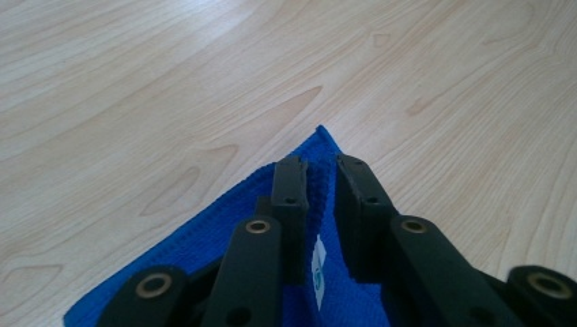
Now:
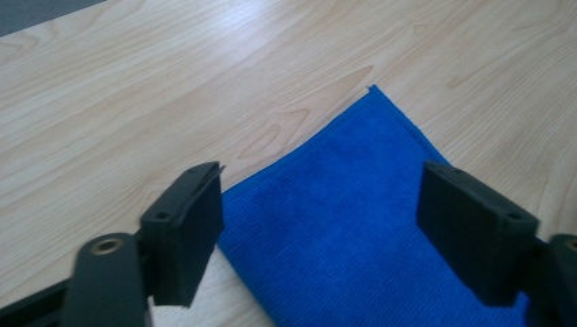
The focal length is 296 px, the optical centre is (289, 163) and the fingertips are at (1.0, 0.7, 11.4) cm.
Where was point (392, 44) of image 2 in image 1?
[347, 58]
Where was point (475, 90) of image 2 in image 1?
[438, 118]
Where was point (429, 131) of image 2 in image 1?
[382, 172]
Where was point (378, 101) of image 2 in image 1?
[323, 137]
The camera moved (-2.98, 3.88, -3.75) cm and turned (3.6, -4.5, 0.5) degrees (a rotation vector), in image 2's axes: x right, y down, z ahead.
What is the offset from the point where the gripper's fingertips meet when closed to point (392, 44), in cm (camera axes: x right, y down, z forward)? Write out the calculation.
Match in image 1: (347, 58)
Lens distortion: small
Corrected for the turn = (347, 58) rotated by (-3.6, 4.5, -0.5) degrees = (369, 76)
Parallax in y = 76 - 44 = 32 px
Pixels from centre = 76 - 163 = -87 px
Depth = (focal length * move down - pixels from centre * move ahead) / parallax = (296 * 3.88 - (-87) * (-3.75)) / 32 = (1148.48 - 326.25) / 32 = 822.23 / 32 = 25.7 cm
Right of the camera = (x - centre x) * depth / focal length = (392 - 289) * 25.7 / 296 = 8.9 cm
Down from the camera = (y - centre y) * depth / focal length = (44 - 163) * 25.7 / 296 = -10.3 cm
Offset = (right, down, depth) - fingertips = (8.9, -10.3, 25.7) - (1.0, 0.7, 11.4) = (7.9, -11.0, 14.3) cm
Between the fingers? no
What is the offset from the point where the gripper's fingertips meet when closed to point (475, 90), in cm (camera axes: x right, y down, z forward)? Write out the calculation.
Match in image 1: (438, 118)
Lens distortion: small
Corrected for the turn = (438, 118) rotated by (-3.6, 4.5, -0.5) degrees = (467, 134)
Parallax in y = 134 - 90 = 44 px
Pixels from centre = 134 - 163 = -29 px
Depth = (focal length * move down - pixels from centre * move ahead) / parallax = (296 * 3.88 - (-29) * (-3.75)) / 44 = (1148.48 - 108.75) / 44 = 1039.73 / 44 = 23.6 cm
Right of the camera ≈ 15.0 cm
Down from the camera ≈ -5.9 cm
Offset = (right, down, depth) - fingertips = (15.0, -5.9, 23.6) - (1.0, 0.7, 11.4) = (14.0, -6.6, 12.2) cm
Between the fingers? no
